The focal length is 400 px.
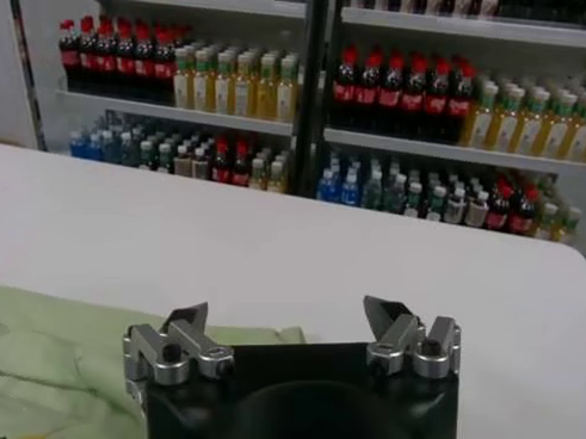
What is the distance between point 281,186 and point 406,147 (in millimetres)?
449

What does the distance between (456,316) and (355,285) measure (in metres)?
0.12

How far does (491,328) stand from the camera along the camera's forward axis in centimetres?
43.9

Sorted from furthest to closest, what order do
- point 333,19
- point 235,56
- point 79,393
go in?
point 235,56, point 333,19, point 79,393

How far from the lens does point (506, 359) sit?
1.320 ft

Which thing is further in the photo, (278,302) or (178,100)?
(178,100)

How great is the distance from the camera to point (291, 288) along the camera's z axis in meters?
0.46

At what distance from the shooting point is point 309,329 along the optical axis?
15.97 inches

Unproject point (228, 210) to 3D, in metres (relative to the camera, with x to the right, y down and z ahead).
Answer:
(-0.097, -0.013, 0.592)

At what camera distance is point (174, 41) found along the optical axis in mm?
1344

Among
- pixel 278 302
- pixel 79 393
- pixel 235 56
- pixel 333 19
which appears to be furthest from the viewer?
pixel 235 56

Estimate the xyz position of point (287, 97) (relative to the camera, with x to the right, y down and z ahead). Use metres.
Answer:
(-0.021, -0.403, 1.310)

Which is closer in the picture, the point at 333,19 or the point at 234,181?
the point at 333,19

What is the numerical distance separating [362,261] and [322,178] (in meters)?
0.90

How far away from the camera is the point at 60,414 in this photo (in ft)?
0.98

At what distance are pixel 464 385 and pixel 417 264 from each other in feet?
0.61

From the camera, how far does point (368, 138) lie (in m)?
1.29

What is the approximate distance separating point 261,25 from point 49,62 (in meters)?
1.21

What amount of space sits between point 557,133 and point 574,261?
0.83m

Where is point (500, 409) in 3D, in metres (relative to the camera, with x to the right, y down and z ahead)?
(0.183, 0.168, 0.351)

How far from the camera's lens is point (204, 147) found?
4.864 ft

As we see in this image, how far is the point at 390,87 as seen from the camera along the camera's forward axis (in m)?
1.26

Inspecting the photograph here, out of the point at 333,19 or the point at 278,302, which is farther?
the point at 333,19
